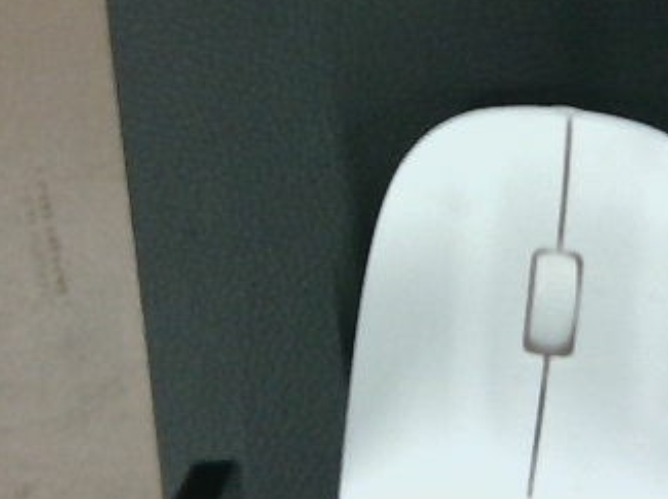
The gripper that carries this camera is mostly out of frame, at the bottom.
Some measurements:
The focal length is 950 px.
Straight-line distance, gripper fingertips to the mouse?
~32 mm.

